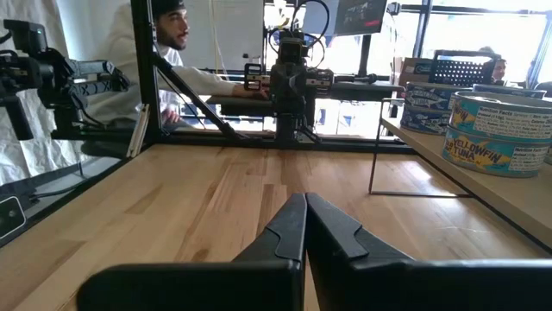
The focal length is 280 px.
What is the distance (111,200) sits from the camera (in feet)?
1.53

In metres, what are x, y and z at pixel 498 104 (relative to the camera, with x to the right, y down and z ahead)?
(0.188, -0.044, 0.240)

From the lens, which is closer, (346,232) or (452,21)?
(346,232)

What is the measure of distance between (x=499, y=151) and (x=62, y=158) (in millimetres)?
2855

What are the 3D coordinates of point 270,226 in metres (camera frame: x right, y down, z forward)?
(-0.003, 0.019, 0.075)

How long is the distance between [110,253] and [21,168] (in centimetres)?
238.9

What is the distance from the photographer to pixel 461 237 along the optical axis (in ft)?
1.36

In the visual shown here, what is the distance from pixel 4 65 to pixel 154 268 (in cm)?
74.7

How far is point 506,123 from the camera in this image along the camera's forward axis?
24.0cm

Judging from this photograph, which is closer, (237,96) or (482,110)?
(482,110)

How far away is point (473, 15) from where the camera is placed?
317.4 cm

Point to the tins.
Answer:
(495, 134)

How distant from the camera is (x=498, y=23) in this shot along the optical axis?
10.422 feet

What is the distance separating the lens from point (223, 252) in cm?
36.1

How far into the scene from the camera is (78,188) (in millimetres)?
493

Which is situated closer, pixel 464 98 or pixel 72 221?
pixel 464 98

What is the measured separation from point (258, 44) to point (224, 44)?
37.9 cm

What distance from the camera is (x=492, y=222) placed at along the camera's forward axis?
0.46 m
